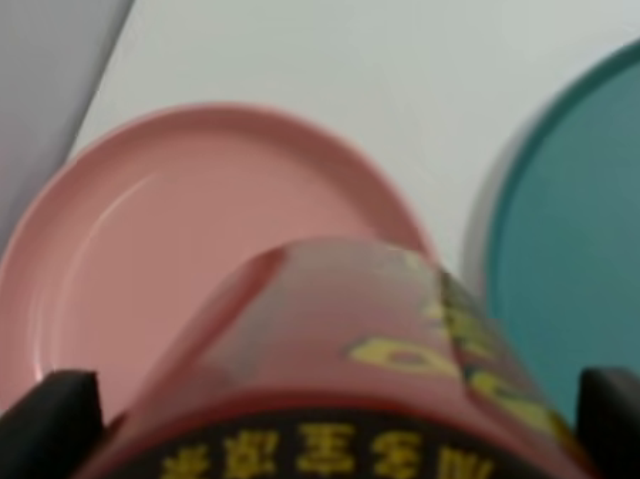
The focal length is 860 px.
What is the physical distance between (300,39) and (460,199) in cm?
10.5

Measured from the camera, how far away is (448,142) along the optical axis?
0.385m

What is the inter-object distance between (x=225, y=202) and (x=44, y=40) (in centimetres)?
10.4

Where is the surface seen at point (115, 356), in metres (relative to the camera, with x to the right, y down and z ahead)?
(-0.093, 0.053, 0.392)

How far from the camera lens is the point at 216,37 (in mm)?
408

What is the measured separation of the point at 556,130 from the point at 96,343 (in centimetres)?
22.6

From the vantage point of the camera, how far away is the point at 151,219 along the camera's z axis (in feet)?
1.299

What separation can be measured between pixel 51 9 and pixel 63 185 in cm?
7.8

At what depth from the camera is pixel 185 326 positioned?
1.219 feet

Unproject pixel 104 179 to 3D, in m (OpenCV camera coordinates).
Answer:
(-0.099, -0.027, 0.394)

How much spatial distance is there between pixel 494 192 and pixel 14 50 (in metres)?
0.210

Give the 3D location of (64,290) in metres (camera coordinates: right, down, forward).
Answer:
(-0.118, 0.024, 0.399)

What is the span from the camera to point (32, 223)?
15.12 inches

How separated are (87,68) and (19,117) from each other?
0.049m

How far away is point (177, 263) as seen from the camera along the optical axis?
0.392 metres

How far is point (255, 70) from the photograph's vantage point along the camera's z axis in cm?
40.2

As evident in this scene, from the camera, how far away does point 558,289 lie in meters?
0.371

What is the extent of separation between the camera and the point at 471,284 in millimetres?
377
